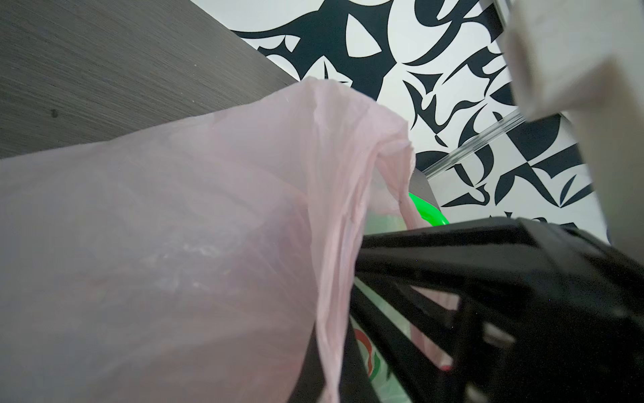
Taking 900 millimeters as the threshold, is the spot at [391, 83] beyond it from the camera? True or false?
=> False
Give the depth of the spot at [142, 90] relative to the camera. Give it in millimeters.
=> Approx. 262 millimeters
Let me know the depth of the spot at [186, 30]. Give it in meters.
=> Approx. 0.363 meters
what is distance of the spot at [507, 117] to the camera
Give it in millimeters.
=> Approx. 796 millimeters
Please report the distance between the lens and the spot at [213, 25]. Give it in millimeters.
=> Approx. 419 millimeters
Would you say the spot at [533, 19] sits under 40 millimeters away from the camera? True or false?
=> False
